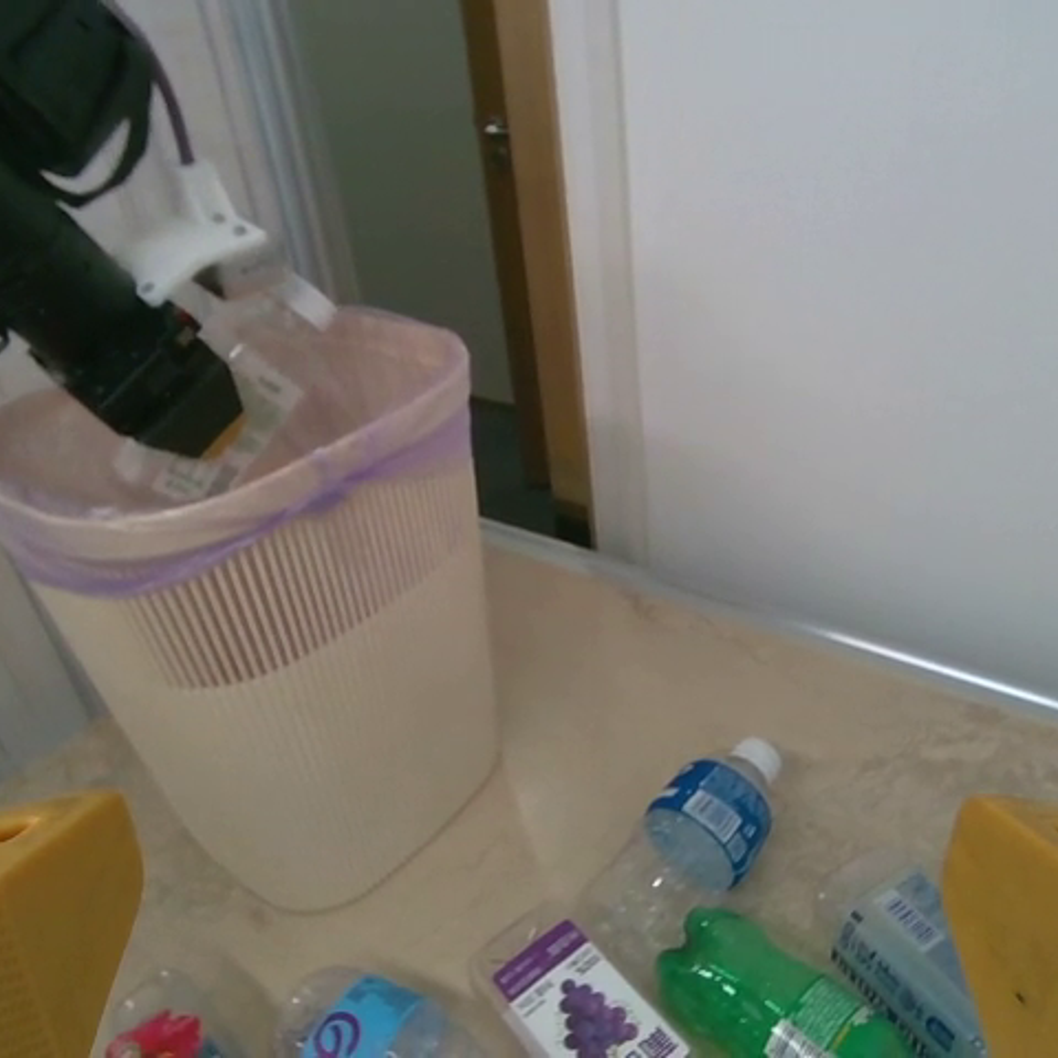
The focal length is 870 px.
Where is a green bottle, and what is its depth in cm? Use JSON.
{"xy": [737, 992], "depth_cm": 41.0}
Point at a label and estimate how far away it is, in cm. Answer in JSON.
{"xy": [706, 792], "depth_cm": 50.0}
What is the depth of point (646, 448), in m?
0.841
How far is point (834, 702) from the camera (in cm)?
64.0
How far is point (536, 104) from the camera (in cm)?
72.2
